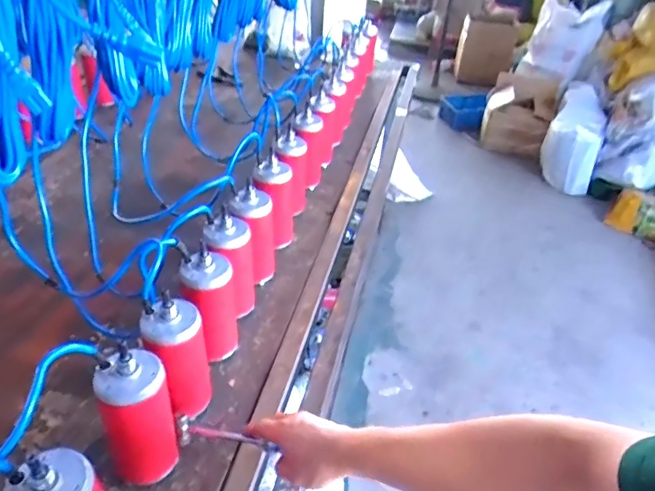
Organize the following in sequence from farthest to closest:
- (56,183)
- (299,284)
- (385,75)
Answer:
(385,75), (56,183), (299,284)

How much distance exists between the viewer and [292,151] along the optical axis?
1061 millimetres

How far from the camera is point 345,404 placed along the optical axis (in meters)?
1.774

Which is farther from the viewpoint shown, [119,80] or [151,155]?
[151,155]

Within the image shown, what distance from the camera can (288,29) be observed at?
175.9 centimetres

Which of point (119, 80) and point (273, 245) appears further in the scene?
point (273, 245)

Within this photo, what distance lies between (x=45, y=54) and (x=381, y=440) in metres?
0.612

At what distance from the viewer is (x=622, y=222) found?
255.5 centimetres

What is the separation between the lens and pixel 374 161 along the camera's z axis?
2533mm

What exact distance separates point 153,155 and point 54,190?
0.373 metres

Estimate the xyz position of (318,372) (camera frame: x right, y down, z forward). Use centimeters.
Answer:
(-1.4, 20.4, 80.8)

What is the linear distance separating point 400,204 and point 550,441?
2.292 m

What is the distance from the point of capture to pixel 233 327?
2.733ft

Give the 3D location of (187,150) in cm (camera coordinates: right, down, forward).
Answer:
(-40.7, -27.6, 145.5)

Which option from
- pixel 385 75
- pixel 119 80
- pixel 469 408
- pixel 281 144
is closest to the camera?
pixel 119 80

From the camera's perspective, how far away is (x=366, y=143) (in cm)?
150.9

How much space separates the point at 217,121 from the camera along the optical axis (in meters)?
1.327

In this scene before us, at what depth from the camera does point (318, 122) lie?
3.749 ft

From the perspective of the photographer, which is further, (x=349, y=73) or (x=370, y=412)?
(x=370, y=412)

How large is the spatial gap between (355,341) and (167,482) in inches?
49.10

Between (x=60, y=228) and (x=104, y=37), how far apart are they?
1.719ft

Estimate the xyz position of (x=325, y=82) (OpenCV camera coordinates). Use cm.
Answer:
(-0.6, -43.8, 134.5)

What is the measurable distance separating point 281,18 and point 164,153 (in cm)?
63.5
